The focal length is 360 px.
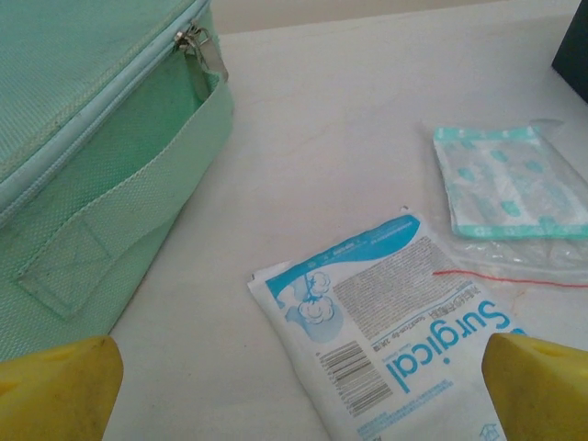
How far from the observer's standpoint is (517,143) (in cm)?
22.5

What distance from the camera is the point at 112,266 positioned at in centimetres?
16.3

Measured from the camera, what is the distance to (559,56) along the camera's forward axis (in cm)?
27.4

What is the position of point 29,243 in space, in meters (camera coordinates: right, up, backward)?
(-0.092, -0.009, -0.124)

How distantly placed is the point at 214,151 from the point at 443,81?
196mm

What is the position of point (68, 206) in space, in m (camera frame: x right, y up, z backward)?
(-0.086, 0.005, -0.136)

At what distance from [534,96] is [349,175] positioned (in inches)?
6.21

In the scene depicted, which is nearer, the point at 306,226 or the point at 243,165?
the point at 306,226

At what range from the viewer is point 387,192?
21.3 centimetres

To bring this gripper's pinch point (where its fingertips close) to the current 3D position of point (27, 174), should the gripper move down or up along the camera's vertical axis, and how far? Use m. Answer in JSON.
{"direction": "up", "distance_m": 0.050}

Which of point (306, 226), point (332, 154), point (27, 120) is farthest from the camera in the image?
point (332, 154)

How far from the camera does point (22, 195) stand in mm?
118

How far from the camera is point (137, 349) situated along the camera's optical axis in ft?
0.542

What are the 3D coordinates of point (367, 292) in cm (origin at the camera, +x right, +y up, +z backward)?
(3.4, -3.4, -16.7)

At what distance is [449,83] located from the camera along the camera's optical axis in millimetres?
283

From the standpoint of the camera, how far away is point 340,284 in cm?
17.2

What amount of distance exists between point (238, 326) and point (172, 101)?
121 millimetres

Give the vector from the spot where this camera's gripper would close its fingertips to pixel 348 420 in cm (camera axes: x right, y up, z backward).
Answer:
(1.8, -4.0, -3.9)

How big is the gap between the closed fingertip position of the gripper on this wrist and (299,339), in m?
0.064

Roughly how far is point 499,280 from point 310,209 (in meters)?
0.102

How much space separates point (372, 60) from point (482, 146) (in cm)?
14.1

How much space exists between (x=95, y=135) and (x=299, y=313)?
0.371 feet

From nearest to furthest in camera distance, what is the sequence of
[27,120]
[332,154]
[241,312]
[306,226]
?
[27,120], [241,312], [306,226], [332,154]

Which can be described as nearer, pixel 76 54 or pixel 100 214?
pixel 100 214

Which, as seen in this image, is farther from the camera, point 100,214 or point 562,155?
point 562,155

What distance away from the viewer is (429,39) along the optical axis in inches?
13.12

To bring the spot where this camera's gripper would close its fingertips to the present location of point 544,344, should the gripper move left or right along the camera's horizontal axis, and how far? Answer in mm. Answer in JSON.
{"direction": "right", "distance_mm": 56}
